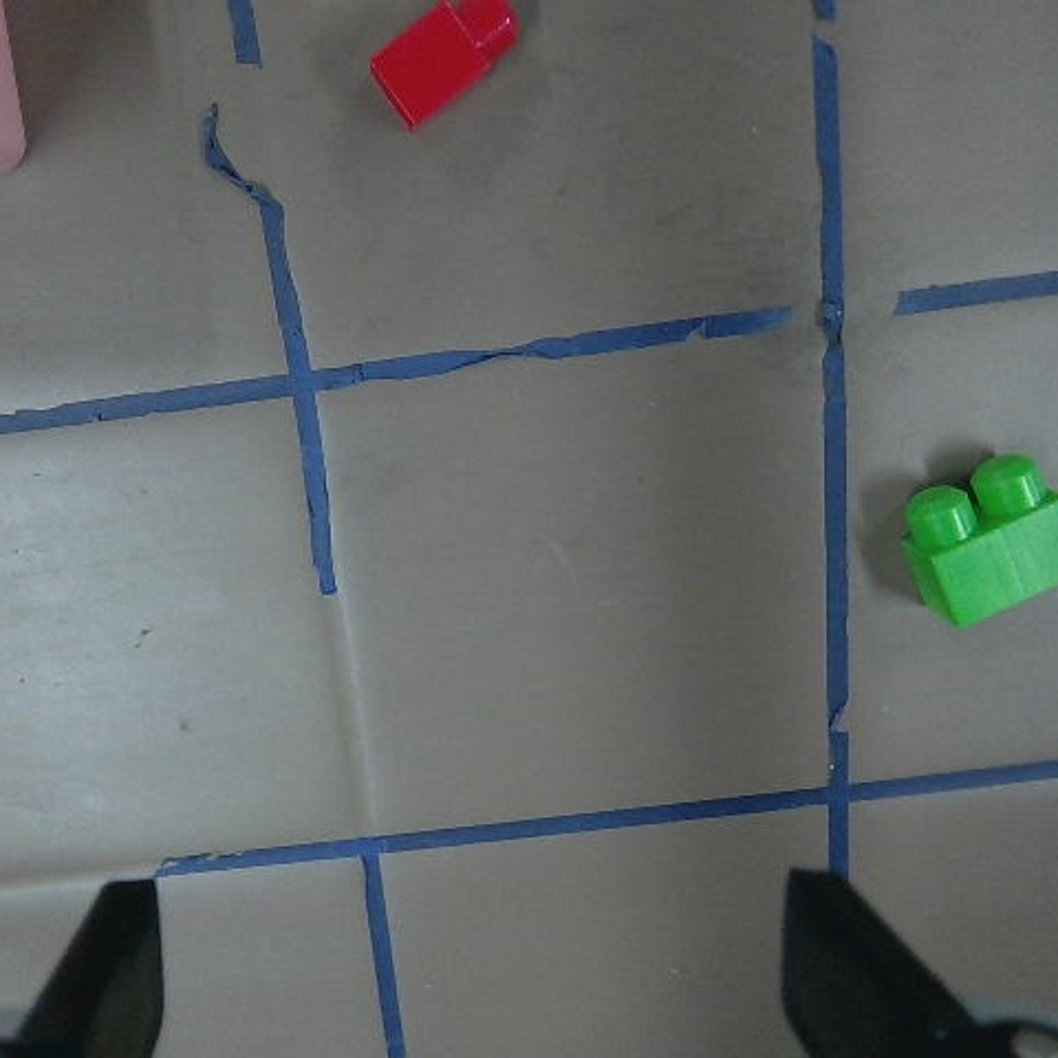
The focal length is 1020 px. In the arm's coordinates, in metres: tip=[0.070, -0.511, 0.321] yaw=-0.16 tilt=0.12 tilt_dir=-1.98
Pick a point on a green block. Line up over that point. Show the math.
Green block: at (981, 556)
Spot straight below the gripper: (437, 511)
Error right in the image ≈ 0.240 m
Error up in the image ≈ -0.017 m
Image right, in the arm's axes = (cos(yaw), sin(yaw)) = (cos(-0.16), sin(-0.16)) = (0.987, -0.159)
Image up, in the arm's axes = (-sin(yaw), cos(yaw)) = (0.159, 0.987)
Move = error right × image right + error up × image up = 0.240 × (0.987, -0.159) + (-0.017) × (0.159, 0.987) = (0.234, -0.055) m
Target = tip + move = (0.070, -0.511) + (0.234, -0.055) = (0.304, -0.566) m
Length of the move = √(0.234² + (-0.055)²) = 0.240 m
Lined up before the move (within 0.02 m)? 0.240 ≥ 0.02, so no
